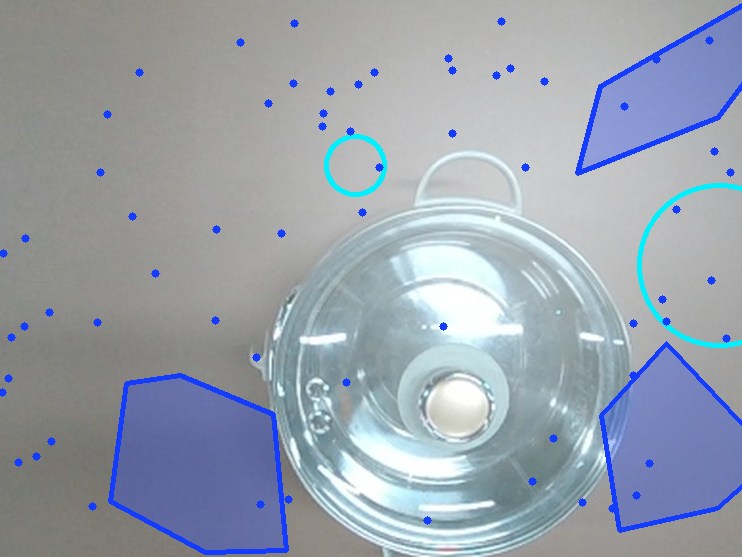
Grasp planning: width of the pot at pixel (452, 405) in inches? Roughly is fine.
9

